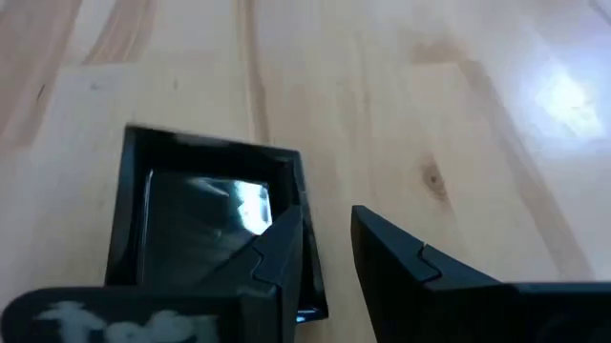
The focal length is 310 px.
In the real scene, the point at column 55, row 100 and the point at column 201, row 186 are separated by 9.5 cm, point to point.
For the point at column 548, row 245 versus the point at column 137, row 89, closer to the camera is the point at column 548, row 245.
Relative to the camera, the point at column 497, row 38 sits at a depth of 17.5 cm.
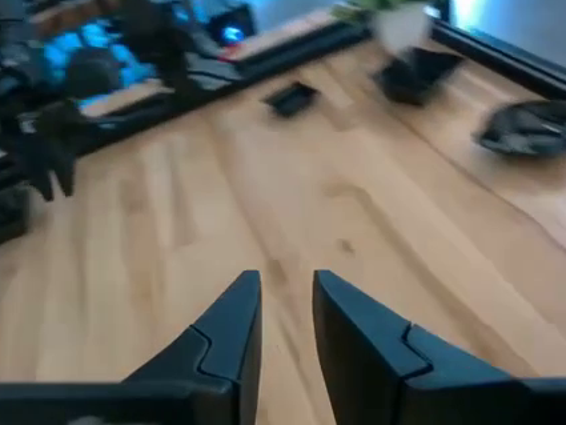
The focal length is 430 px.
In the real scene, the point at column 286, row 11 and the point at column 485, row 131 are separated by 309.4 cm, point to point.
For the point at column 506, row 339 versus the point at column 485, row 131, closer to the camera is the point at column 506, row 339.
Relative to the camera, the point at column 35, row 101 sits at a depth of 36.4 cm.
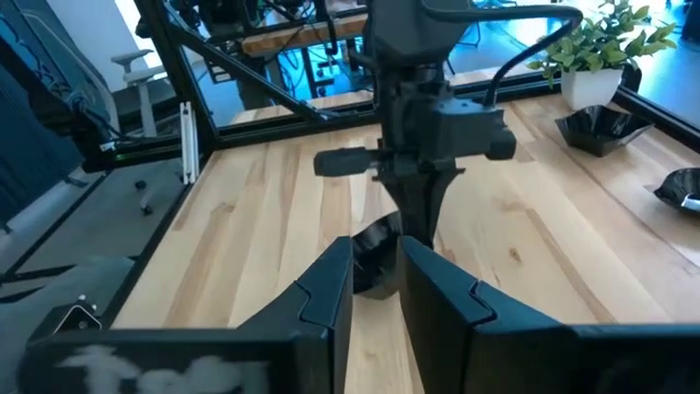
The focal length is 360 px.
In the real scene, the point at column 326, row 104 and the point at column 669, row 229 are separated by 61.2 cm, point to point.
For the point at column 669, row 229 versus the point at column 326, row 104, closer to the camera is the point at column 669, row 229.
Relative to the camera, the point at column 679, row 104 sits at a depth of 211.5 cm.
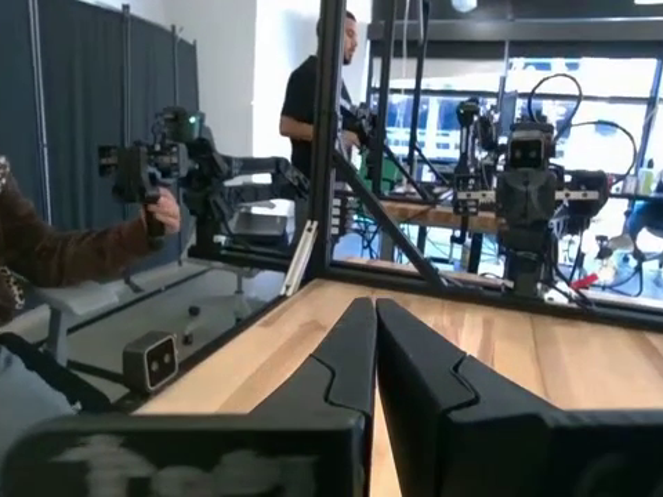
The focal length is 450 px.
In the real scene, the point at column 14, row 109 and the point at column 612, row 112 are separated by 436.2 cm, point to point.
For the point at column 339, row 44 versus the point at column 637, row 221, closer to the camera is the point at column 339, row 44.
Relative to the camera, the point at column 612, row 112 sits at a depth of 385.1 cm.
